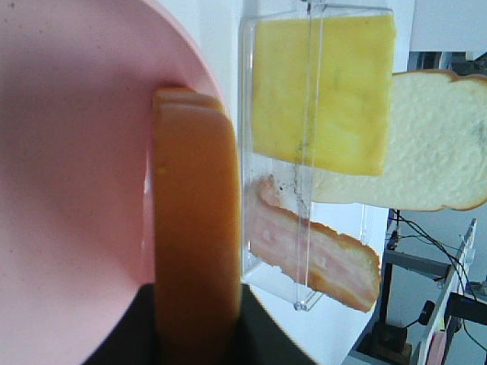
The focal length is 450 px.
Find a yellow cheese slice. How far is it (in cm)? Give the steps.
Location: (345, 134)
Edges: (315, 165), (325, 18)
Size in the image = sqrt((325 - 315)^2 + (165 - 18)^2) = 147 px
Physical size: about 7.8 cm
Distance = focal length * physical size / size in the image = 450 * 7.8 / 147 = 23.9 cm
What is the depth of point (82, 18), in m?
0.153
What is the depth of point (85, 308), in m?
0.200
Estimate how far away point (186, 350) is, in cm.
9.3
